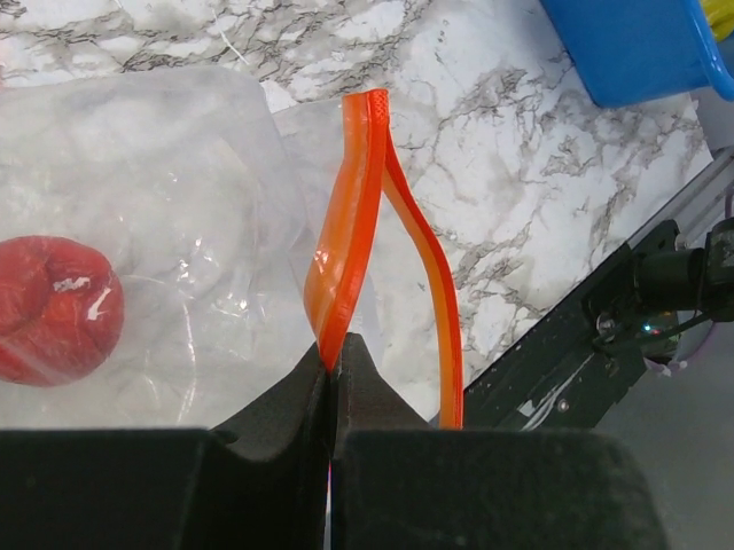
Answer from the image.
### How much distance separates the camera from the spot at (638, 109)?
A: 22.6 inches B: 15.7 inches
A

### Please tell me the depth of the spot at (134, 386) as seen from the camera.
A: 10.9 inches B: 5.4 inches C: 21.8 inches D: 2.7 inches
A

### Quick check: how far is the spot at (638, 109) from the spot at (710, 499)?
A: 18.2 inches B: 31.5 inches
A

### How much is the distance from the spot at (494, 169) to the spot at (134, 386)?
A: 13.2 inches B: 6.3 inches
A

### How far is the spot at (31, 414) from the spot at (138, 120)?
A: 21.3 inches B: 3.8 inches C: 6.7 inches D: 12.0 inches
C

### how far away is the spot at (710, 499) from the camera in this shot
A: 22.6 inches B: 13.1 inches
A

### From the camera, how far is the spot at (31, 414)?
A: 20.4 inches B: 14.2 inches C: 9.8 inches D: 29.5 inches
C

